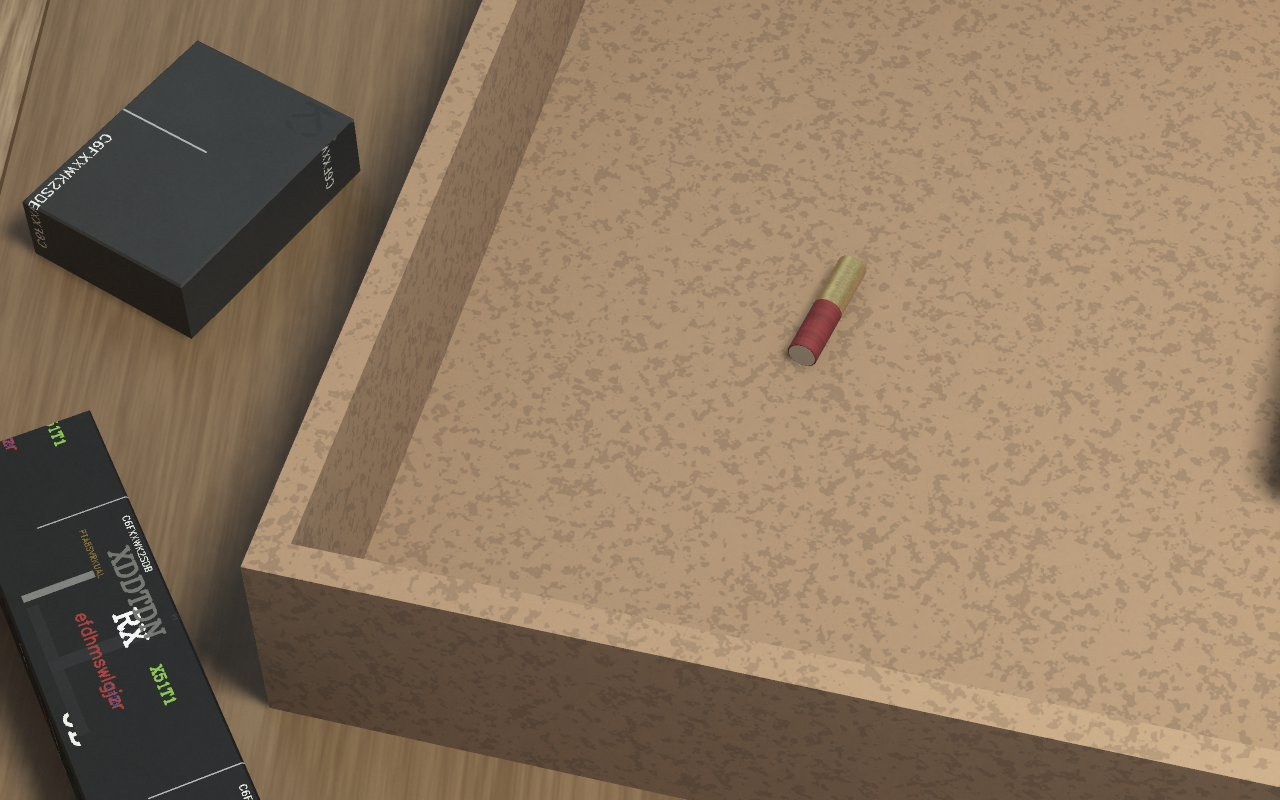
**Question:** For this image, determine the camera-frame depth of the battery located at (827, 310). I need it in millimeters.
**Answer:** 1035 millimeters

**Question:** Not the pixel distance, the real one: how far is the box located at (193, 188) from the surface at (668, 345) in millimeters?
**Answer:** 173 millimeters

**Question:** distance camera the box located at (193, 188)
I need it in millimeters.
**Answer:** 1055 millimeters

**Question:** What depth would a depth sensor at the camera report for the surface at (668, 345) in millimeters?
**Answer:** 1040 millimeters

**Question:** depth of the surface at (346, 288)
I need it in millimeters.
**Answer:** 1063 millimeters

